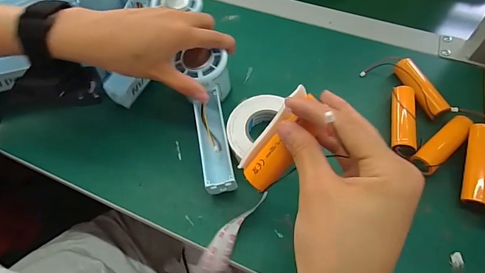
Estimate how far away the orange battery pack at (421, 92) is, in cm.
34.2
